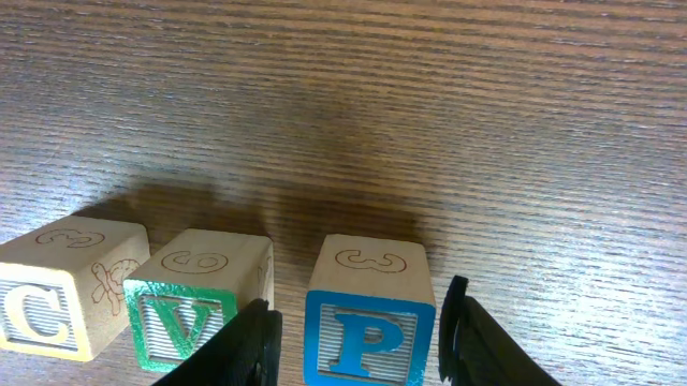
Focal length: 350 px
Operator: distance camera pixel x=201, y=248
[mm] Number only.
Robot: 102
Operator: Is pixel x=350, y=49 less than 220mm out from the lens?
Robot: Yes
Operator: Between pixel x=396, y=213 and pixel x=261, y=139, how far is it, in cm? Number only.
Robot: 4.6
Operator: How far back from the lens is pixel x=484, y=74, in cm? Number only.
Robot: 9.0
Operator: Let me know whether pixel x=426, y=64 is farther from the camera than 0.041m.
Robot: Yes
